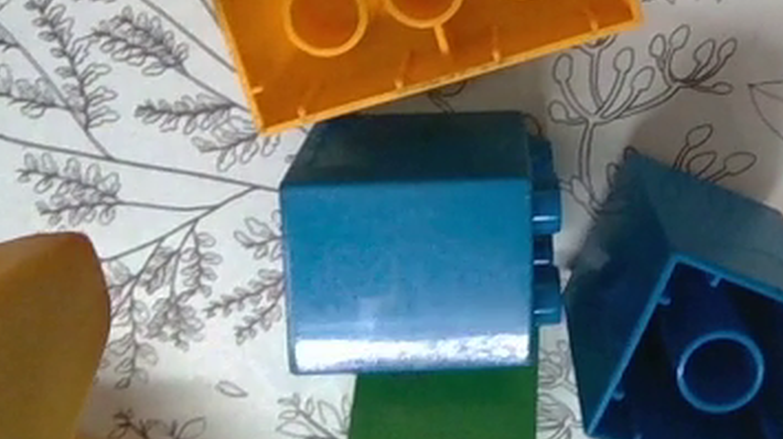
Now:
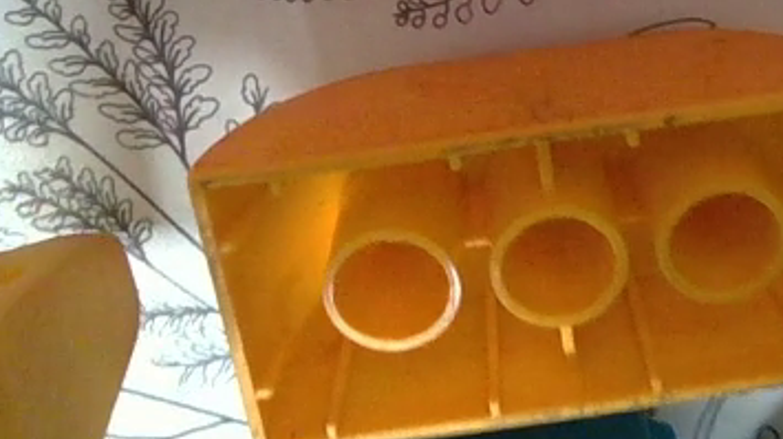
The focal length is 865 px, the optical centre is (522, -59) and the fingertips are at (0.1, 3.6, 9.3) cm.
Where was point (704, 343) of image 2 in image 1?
[524, 28]
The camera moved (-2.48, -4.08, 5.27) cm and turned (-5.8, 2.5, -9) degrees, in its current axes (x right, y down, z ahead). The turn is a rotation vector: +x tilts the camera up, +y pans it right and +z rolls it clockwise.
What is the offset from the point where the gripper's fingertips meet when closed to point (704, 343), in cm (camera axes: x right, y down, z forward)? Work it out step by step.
Match in image 1: (524, 28)
Lens distortion: small
Without the rotation = (524, 28) rotated by (5.8, -2.5, 9) degrees = (480, -63)
Shift in y = -63 - 343 = -406 px
Pixels from centre = -63 - (-59) = -4 px
Depth = (focal length × move down - pixels from centre × move ahead) / shift = (865 × (-4.08) - (-4) × 5.27) / (-406) = (-3529.2 - (-21.08)) / (-406) = -3508.12 / (-406) = 8.6 cm
Right of the camera = (x - centre x) × depth / focal length = (704 - 522) × 8.6 / 865 = 1.8 cm
Down from the camera = (y - centre y) × depth / focal length = (343 - (-59)) × 8.6 / 865 = 4.0 cm
From the fingertips = (right, down, depth) - fingertips = (1.8, 4.0, 8.6) - (0.1, 3.6, 9.3) = (1.7, 0.4, -0.7) cm
Between the fingers? yes
